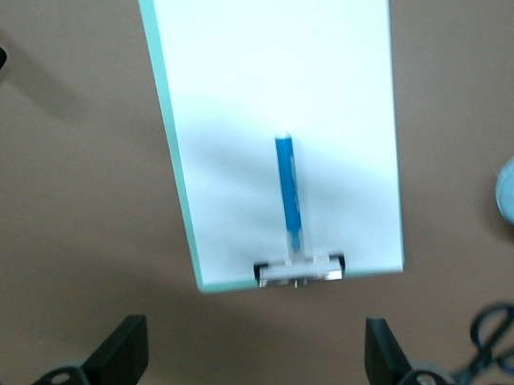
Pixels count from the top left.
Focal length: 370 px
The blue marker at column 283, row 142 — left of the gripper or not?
No.
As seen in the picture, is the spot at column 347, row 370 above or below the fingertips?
Below.
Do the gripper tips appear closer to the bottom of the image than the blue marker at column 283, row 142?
Yes.
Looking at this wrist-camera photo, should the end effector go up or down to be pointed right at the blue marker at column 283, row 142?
Up.
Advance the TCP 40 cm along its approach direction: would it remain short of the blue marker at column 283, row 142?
No.
